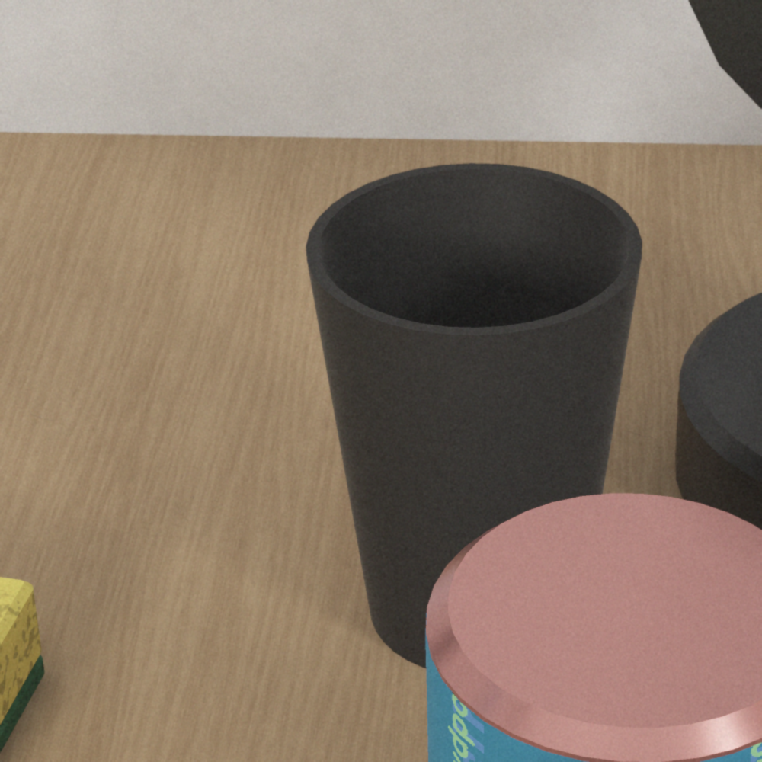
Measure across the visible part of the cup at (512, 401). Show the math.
Real span ≈ 6.7 cm
Edges: (337, 433), (620, 382)
Apparent span = sqrt((620 - 337)^2 + (433 - 382)^2) = 288 px
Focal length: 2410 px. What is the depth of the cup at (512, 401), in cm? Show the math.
Distance = focal length * real span / apparent span = 2410 * 6.7 / 288 = 56.1 cm
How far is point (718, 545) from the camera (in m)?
0.444
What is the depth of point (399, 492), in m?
0.551
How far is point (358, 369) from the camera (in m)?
0.535
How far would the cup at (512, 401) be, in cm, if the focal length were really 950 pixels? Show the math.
Distance = focal length * real span / apparent span = 950 * 6.7 / 288 = 22.1 cm
